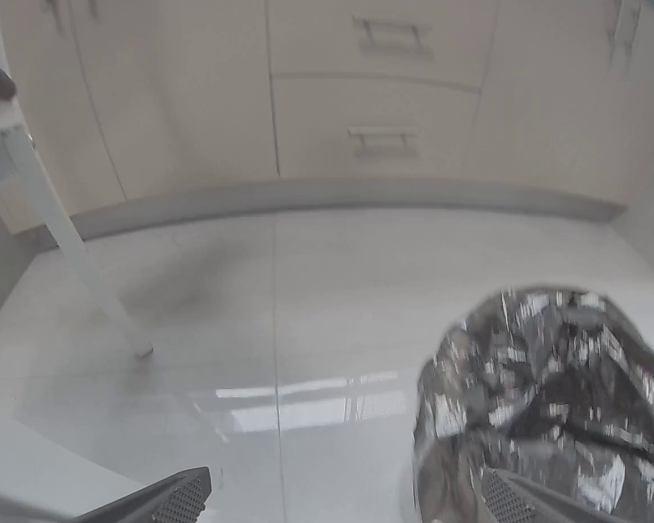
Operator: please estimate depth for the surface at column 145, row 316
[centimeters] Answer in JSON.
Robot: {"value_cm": 51}
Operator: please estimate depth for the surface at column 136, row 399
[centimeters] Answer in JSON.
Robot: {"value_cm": 37}
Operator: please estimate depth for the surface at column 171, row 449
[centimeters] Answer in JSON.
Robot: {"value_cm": 32}
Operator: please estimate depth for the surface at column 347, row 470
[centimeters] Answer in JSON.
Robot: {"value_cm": 30}
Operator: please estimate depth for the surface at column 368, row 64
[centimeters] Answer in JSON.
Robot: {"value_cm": 55}
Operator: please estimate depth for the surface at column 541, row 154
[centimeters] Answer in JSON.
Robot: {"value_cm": 69}
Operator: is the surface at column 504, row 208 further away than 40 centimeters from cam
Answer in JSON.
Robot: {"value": true}
